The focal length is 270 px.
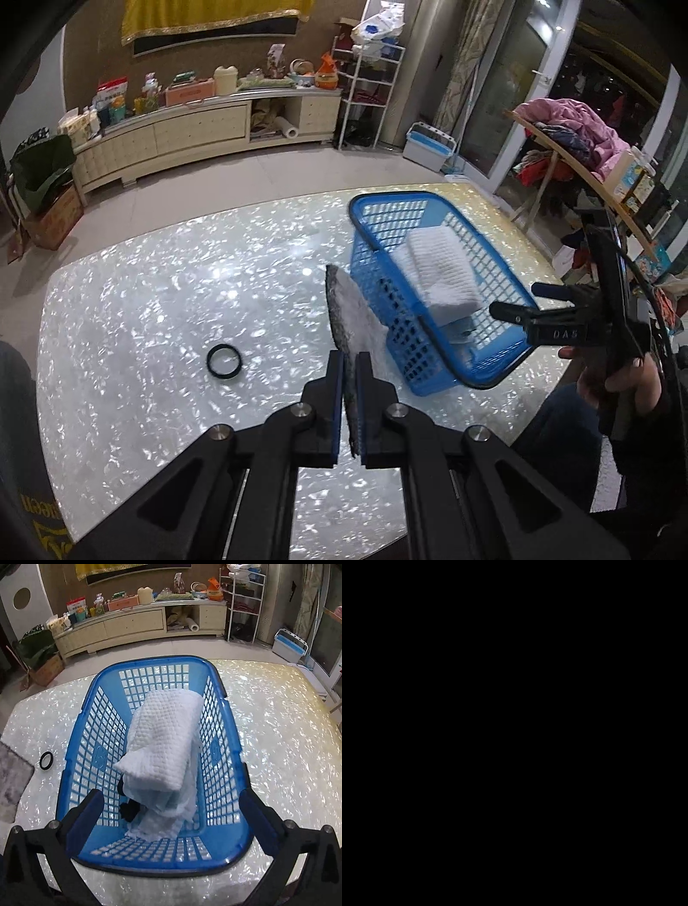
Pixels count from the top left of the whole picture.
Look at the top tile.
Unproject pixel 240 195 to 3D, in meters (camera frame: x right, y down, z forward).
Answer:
(-0.505, -0.442, 1.117)

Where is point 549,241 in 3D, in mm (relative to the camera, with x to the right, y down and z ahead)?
(1555, -367, 1566)

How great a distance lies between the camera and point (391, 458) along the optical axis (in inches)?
2.39

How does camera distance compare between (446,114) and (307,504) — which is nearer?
(307,504)

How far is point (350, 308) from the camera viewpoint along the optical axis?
13.4 cm

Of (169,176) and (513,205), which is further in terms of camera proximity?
(513,205)

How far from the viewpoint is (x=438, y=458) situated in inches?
2.05

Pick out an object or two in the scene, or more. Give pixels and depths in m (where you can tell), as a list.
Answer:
- glossy pearl-patterned table (171, 281): 0.328 m
- grey fluffy cloth (351, 310): 0.133 m
- blue plastic basket (386, 199): 0.330 m
- black ring (223, 362)
- clothes-laden rack (572, 130)

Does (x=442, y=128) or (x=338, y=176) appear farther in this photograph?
(x=442, y=128)

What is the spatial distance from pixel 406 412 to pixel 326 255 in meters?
0.361

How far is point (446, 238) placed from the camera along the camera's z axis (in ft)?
1.069

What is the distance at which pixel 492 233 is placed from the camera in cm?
58.3

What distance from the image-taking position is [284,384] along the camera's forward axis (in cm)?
28.6

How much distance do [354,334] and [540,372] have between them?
0.432m

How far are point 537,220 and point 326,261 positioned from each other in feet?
6.925

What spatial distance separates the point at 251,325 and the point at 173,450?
188 millimetres

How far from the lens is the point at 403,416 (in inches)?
2.72

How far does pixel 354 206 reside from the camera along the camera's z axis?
0.297 m
